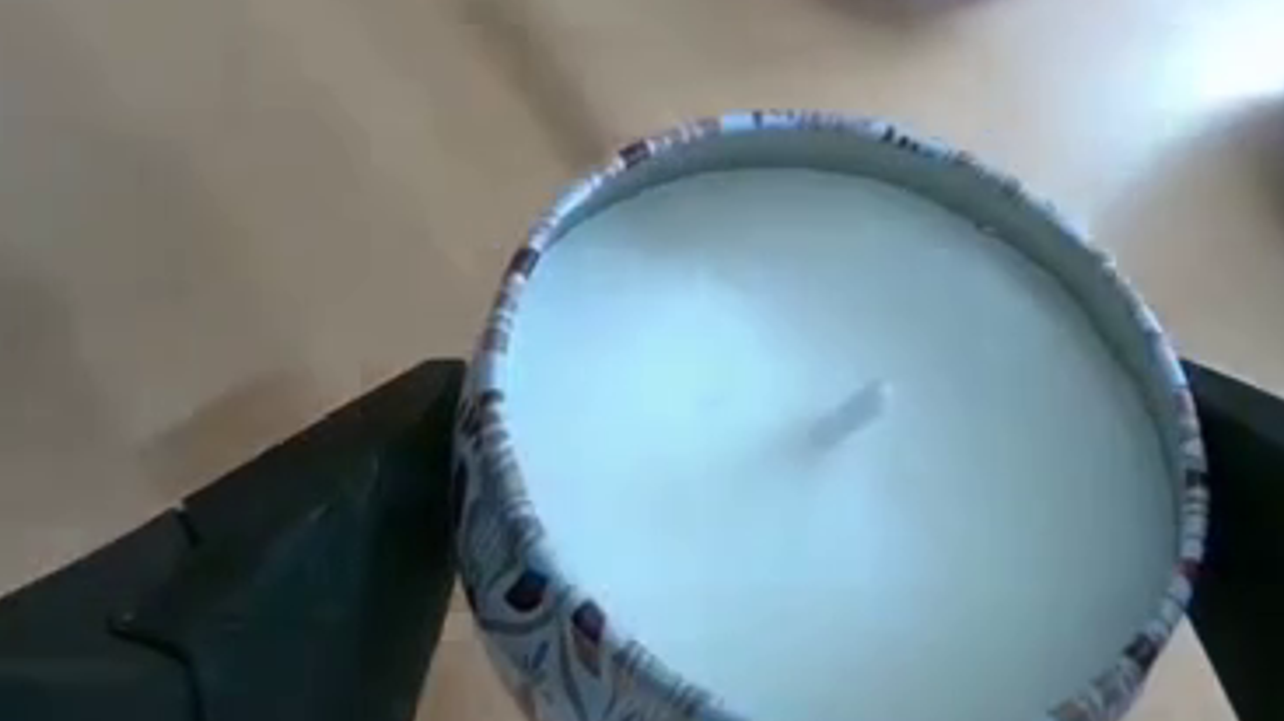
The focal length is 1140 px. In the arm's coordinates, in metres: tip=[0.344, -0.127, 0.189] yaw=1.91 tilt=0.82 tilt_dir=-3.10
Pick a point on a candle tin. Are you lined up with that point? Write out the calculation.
Candle tin: at (834, 456)
Where the gripper would land if lowered straight down: (829, 402)
Error right in the image ~ -0.005 m
Error up in the image ~ -0.008 m
Image right, in the arm's axes = (cos(yaw), sin(yaw)) = (cos(1.91), sin(1.91)) = (-0.333, 0.943)
Image up, in the arm's axes = (-sin(yaw), cos(yaw)) = (-0.943, -0.333)
Move = error right * image right + error up * image up = -0.005 * (-0.333, 0.943) + (-0.008) * (-0.943, -0.333) = (0.009, -0.002) m
Goal = tip + move = (0.344, -0.127) + (0.009, -0.002) = (0.353, -0.129) m
Length of the move = sqrt(0.009**2 + (-0.002)**2) = 0.009 m
Lined up (within 0.02 m)? 0.009 < 0.02, so yes
